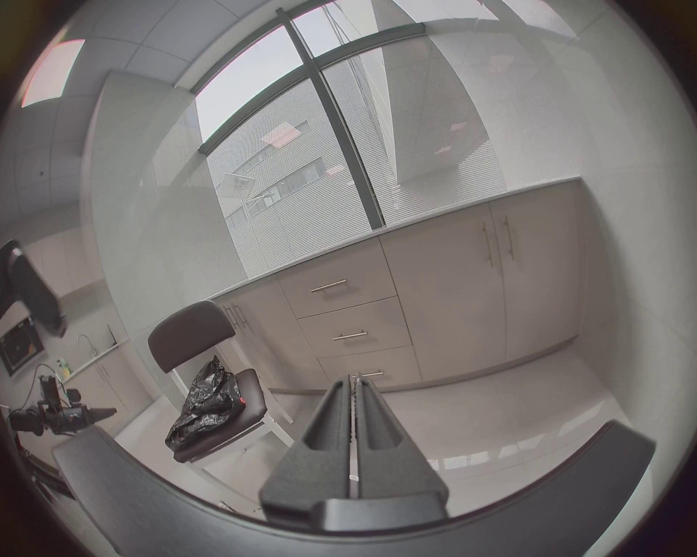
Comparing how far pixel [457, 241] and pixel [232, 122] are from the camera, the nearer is pixel [457, 241].
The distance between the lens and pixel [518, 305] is 536 millimeters.
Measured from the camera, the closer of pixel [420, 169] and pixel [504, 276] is pixel [504, 276].
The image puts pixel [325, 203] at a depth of 1088 millimeters.
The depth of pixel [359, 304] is 699 millimeters.
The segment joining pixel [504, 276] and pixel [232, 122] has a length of 1961 millimeters.
